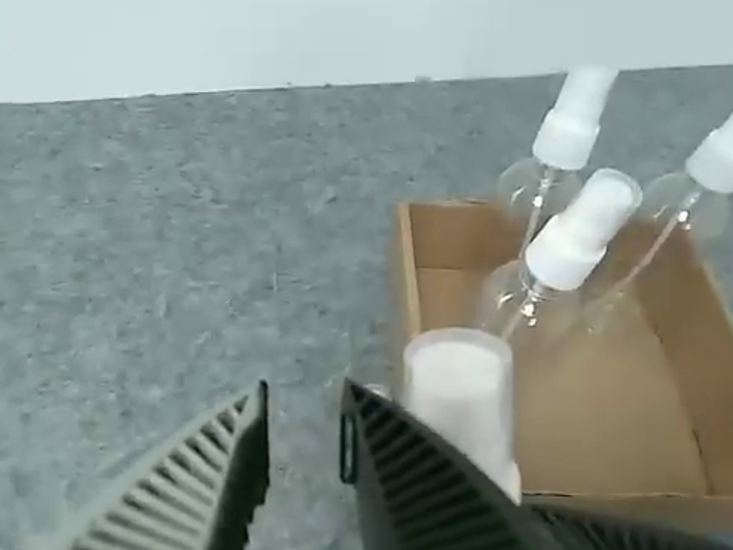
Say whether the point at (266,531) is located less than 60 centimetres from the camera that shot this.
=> yes
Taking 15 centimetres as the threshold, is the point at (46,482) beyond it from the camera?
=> yes
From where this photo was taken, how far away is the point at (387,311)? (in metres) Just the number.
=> 0.367
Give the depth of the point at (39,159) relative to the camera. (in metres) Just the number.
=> 0.418
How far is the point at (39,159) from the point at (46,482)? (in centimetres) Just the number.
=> 21.8
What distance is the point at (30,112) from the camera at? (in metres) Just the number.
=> 0.446
